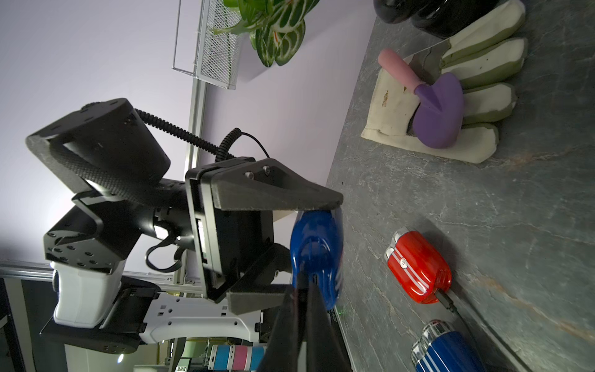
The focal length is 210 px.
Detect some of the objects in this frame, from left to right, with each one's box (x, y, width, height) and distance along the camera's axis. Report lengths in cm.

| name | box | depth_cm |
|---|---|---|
| white wire basket | [172, 0, 71, 89] | 43.2 |
| green potted plant | [213, 0, 106, 67] | 20.0 |
| white gardening glove | [361, 0, 166, 163] | 21.1 |
| purple toy shovel | [378, 49, 86, 100] | 24.2 |

